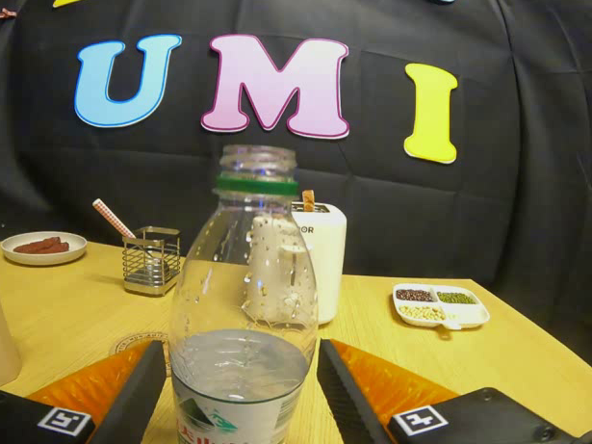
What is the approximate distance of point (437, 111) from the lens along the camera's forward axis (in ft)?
2.23

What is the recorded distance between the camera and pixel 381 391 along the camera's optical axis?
100mm

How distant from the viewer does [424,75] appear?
669 millimetres

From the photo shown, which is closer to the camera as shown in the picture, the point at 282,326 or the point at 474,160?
the point at 282,326

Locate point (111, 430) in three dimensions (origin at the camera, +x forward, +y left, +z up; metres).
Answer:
(0.062, 0.052, -0.074)

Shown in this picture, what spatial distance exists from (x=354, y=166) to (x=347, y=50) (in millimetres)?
333

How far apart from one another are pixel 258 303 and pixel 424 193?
683mm

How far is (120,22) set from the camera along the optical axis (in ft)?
2.07

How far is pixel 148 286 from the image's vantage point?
41.3 cm

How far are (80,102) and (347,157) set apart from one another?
2.402 feet

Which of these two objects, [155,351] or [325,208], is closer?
[155,351]

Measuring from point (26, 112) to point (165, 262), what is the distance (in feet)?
2.68

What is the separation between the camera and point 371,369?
0.387 ft

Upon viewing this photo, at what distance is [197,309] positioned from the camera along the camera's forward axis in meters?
0.11

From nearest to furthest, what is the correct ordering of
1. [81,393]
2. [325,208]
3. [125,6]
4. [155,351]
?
[81,393]
[155,351]
[325,208]
[125,6]

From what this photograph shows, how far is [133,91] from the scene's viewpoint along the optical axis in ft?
2.17

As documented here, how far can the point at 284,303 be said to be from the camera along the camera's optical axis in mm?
113

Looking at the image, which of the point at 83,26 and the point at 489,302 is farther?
the point at 83,26

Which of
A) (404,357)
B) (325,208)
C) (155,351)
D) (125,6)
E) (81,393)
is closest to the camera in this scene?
(81,393)

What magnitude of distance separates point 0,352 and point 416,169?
80.6 centimetres

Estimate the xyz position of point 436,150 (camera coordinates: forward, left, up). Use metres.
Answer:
(0.694, -0.345, 0.192)

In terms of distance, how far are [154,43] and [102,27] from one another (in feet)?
0.76

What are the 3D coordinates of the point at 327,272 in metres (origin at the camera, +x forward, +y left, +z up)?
(0.372, -0.039, -0.068)
